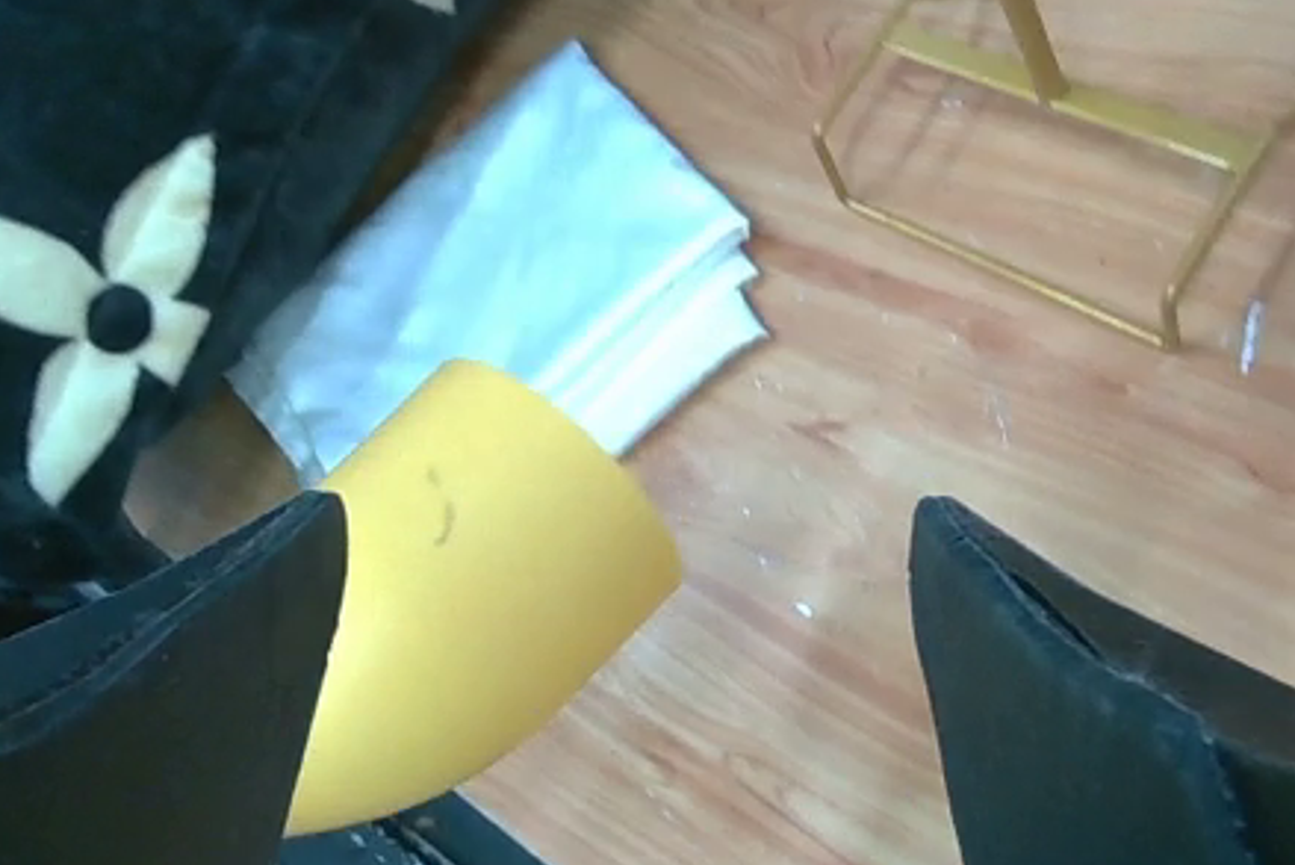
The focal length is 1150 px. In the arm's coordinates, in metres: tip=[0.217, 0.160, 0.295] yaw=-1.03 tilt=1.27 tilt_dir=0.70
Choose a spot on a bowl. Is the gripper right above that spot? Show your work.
Bowl: pixel (476, 591)
Going straight down, the gripper lands at: (1031, 707)
Offset right in the picture ≈ -0.072 m
Offset up in the picture ≈ 0.008 m
Picture right, in the arm's axes = (cos(yaw), sin(yaw)) = (cos(-1.03), sin(-1.03)) = (0.515, -0.857)
Picture up, in the arm's axes = (-sin(yaw), cos(yaw)) = (0.857, 0.515)
Move = offset right × picture right + offset up × picture up = -0.072 × (0.515, -0.857) + 0.008 × (0.857, 0.515) = (-0.030, 0.066) m
Goal = tip + move = (0.217, 0.160) + (-0.030, 0.066) = (0.187, 0.226) m
Distance to move = √((-0.030)² + 0.066²) = 0.072 m
Lined up (within 0.02 m)? 0.072 ≥ 0.02, so no
